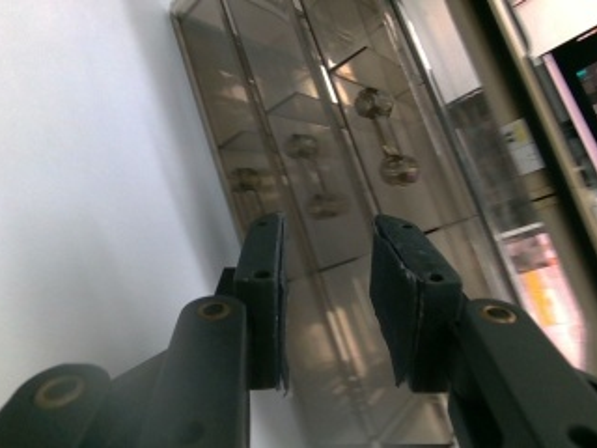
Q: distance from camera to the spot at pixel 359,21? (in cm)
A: Roughly 15.2 cm.
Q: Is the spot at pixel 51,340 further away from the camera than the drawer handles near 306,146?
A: no
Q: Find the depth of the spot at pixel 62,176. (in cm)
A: The depth is 14.1 cm.
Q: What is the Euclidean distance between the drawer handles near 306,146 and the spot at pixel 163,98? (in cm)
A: They're about 7.4 cm apart.
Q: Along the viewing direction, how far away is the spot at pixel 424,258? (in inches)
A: It's roughly 3.2 in from the lens.
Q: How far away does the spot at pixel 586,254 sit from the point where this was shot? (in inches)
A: Close to 52.6 in.
